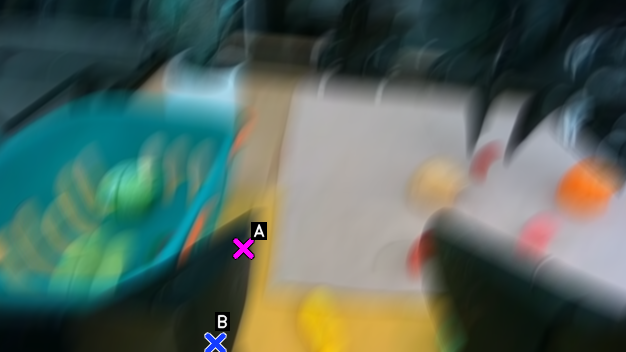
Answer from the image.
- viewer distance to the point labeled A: 0.089 m
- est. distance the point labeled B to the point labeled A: 0.023 m
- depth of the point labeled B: 0.074 m
